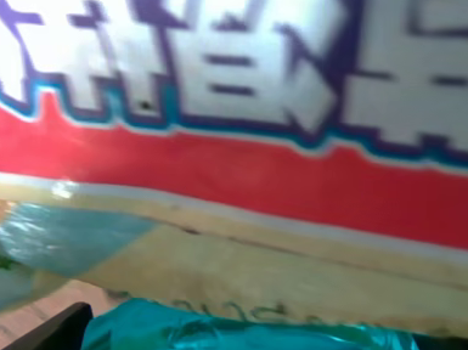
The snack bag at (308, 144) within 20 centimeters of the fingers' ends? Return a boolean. True
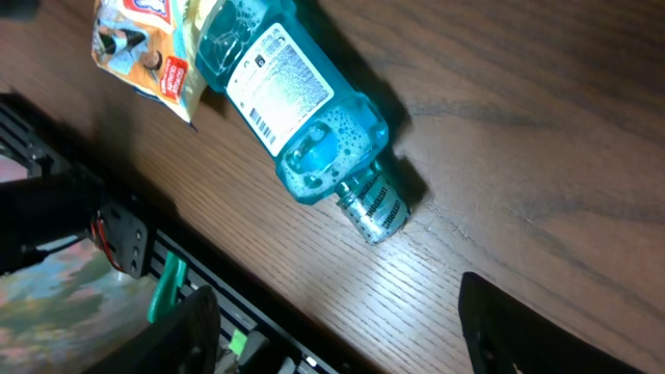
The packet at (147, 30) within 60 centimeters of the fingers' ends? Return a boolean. True
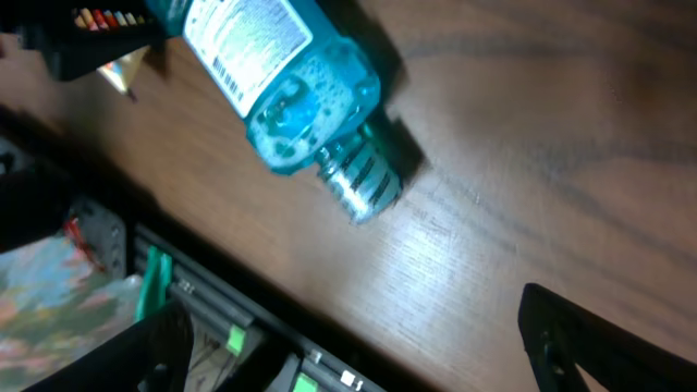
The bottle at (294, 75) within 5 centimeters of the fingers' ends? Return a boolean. False
